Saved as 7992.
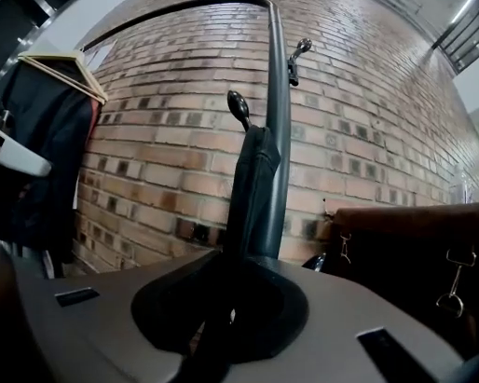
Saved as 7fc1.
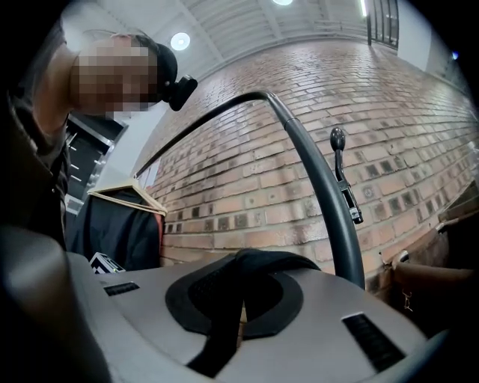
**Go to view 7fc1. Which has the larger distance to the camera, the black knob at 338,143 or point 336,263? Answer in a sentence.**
My answer is the black knob at 338,143.

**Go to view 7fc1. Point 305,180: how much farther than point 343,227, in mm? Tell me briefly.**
Roughly 261 millimeters.

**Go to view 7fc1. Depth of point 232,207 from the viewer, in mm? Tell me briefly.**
Somewhere near 412 millimeters.

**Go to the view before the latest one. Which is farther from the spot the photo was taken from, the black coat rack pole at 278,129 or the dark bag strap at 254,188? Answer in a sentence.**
The more distant is the black coat rack pole.

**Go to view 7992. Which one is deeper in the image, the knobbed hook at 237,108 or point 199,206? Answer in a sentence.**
I think point 199,206.

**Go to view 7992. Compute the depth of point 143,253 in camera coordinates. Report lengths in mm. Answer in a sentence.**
It's 352 millimeters away.

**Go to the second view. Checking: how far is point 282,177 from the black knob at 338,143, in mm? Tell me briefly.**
Around 269 millimeters, point to point.

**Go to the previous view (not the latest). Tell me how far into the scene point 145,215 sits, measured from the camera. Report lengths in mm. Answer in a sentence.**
Point 145,215 sits about 359 millimeters away.

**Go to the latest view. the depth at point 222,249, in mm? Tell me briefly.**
Estimated at 365 millimeters.

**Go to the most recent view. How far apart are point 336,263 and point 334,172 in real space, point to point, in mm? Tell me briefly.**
335 millimeters or so.

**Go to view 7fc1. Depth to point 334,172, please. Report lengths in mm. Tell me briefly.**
About 295 millimeters.

